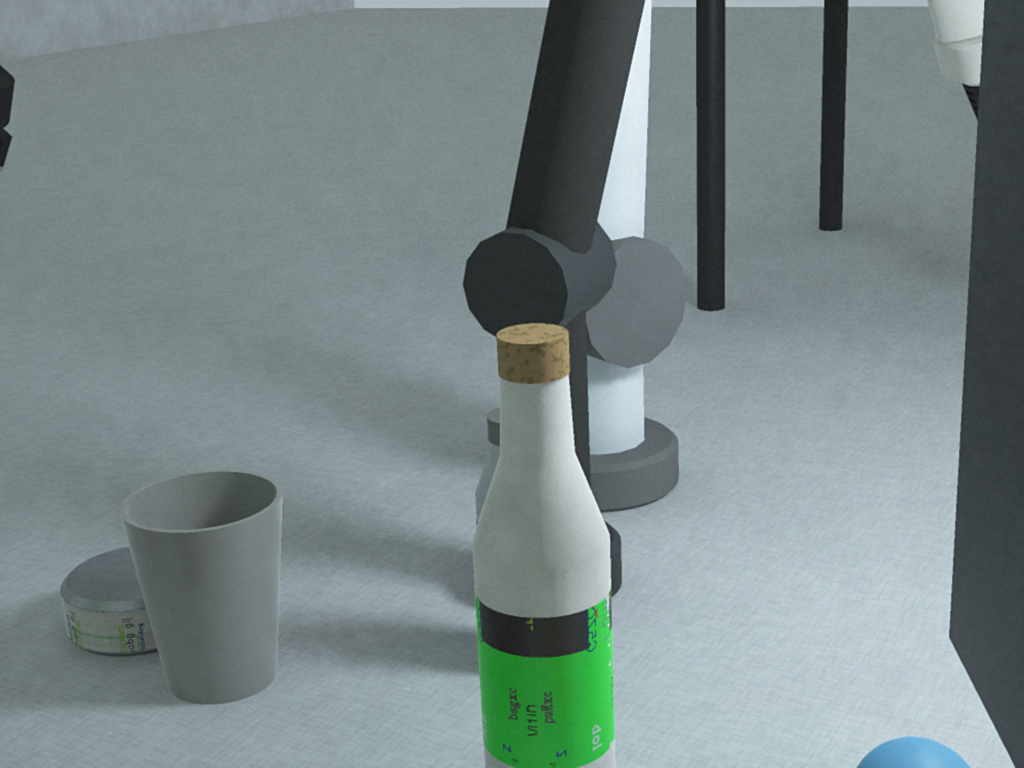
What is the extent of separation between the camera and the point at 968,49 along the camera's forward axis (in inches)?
46.03

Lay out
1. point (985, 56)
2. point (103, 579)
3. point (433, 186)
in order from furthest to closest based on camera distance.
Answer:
point (433, 186)
point (103, 579)
point (985, 56)

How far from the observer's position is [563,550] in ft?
2.020

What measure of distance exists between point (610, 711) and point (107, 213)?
1604 millimetres

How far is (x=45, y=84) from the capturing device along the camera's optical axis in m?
3.702

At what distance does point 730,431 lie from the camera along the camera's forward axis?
1149 millimetres

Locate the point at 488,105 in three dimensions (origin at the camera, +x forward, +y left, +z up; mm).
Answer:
(2978, 47, 562)

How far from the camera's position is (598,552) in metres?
0.626

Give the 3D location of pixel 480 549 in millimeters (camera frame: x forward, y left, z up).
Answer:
(630, 13, -71)

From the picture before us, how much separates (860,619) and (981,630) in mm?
338

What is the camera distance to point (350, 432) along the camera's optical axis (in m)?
1.184

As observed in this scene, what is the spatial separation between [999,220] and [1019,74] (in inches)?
1.95

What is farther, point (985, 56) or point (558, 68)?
point (558, 68)

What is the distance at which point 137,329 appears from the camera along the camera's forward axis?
4.931ft

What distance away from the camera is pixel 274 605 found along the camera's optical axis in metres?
0.795

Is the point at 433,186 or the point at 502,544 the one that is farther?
the point at 433,186

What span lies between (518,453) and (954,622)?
185 millimetres
